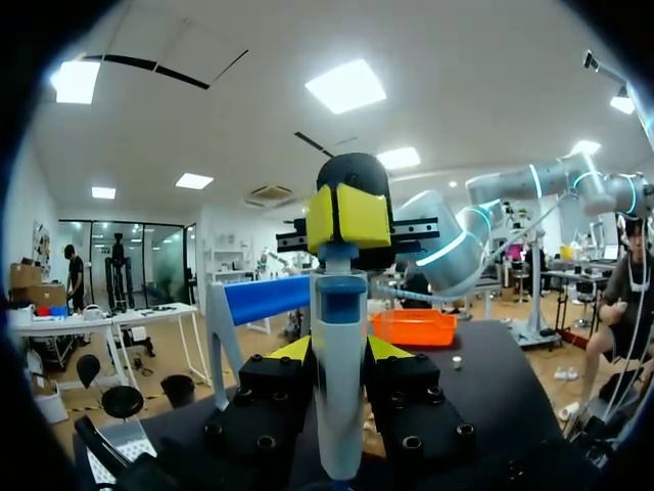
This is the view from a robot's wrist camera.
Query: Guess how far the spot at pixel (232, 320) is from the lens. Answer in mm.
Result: It's 290 mm away.
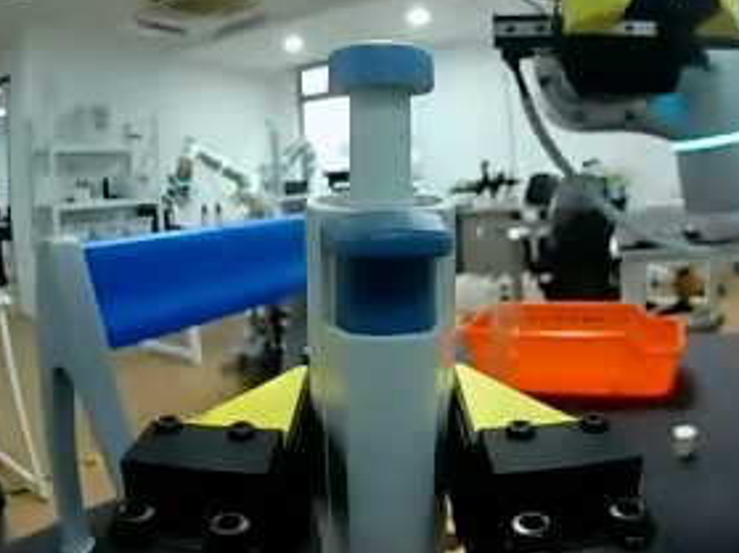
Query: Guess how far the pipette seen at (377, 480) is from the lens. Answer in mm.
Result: It's 99 mm away.
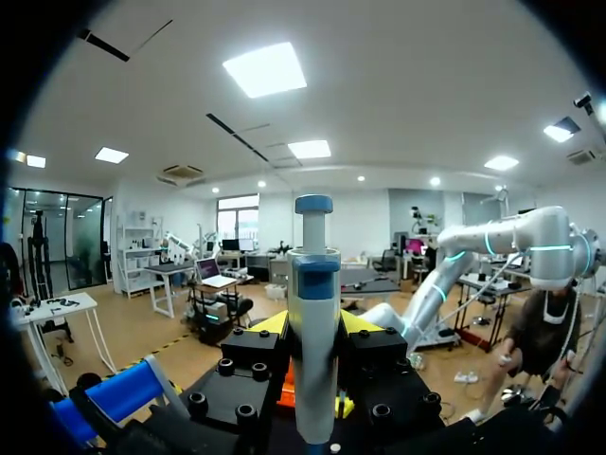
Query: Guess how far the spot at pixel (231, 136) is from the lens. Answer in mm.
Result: It's 2417 mm away.
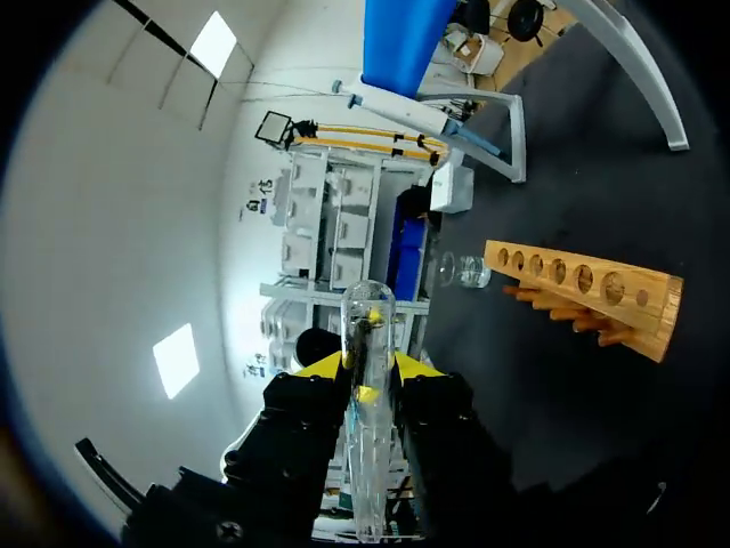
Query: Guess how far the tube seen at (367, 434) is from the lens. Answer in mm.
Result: It's 92 mm away.
